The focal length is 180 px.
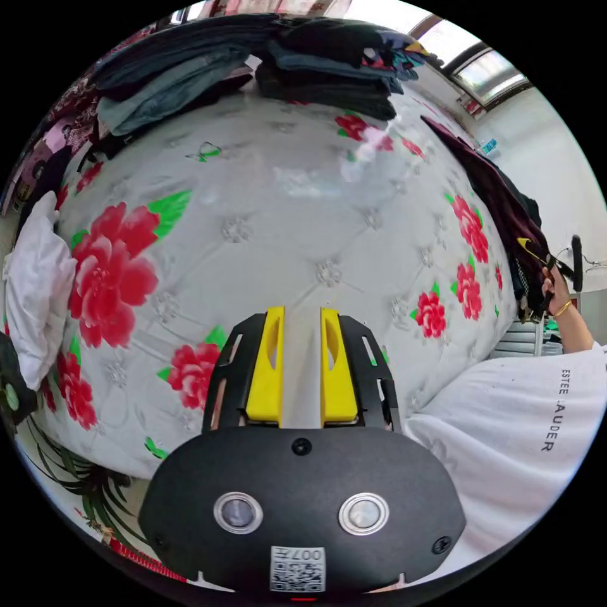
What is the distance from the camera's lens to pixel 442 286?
11.47 inches

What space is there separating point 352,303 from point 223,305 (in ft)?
0.544

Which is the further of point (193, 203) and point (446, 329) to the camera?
point (446, 329)

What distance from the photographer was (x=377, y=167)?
0.280 meters

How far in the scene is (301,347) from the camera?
0.710 ft

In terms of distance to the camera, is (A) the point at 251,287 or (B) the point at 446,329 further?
(B) the point at 446,329

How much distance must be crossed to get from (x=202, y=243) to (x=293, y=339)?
0.552 ft

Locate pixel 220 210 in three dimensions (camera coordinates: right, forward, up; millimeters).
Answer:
(-115, 203, 132)

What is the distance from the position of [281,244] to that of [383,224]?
0.582 feet

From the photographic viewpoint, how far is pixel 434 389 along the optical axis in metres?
0.267

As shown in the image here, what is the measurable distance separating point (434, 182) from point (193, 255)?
1.919ft

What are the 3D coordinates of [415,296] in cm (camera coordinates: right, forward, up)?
(18.6, 26.8, 2.2)

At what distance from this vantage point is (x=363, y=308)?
0.241 m

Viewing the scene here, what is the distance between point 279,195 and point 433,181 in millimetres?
440

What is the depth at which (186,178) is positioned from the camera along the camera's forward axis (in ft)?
0.628

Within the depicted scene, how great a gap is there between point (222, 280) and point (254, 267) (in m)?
0.042

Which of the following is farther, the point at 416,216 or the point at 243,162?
the point at 416,216

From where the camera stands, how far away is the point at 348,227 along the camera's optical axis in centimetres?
24.6

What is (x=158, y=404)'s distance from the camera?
0.163 m

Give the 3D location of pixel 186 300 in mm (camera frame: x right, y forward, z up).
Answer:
(-144, 187, 10)

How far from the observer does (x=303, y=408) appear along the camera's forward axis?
0.210m
